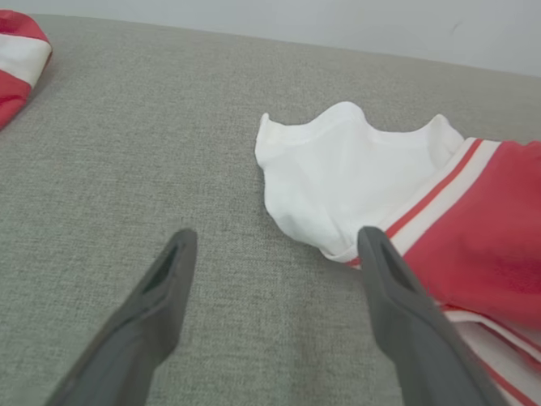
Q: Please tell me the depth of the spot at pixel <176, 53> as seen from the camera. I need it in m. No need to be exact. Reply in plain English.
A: It's 0.34 metres away.
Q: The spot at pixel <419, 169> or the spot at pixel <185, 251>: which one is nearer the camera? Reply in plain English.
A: I'd say the spot at pixel <185, 251>.
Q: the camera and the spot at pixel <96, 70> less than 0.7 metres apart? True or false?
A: True
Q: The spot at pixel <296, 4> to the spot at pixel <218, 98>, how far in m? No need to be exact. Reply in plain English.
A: About 0.35 metres.
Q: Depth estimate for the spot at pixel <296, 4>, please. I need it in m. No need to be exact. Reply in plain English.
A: Looks like 0.56 metres.
